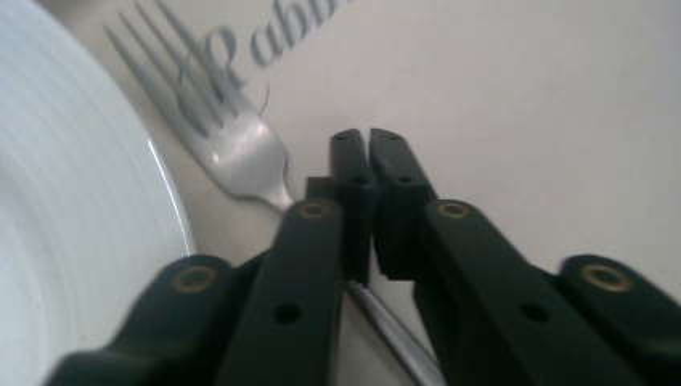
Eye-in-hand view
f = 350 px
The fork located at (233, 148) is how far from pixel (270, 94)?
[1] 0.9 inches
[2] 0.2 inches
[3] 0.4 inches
[1] 0.9 inches
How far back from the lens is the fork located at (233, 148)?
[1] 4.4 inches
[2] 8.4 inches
[1] 4.4 inches
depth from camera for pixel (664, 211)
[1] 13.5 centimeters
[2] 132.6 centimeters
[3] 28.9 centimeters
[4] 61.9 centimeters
[1] 13.5 centimeters
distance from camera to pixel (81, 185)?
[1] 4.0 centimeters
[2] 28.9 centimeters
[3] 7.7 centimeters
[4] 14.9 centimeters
[3] 7.7 centimeters
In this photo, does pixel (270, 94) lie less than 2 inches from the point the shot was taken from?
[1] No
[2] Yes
[1] No
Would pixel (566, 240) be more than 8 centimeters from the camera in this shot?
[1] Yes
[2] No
[1] Yes
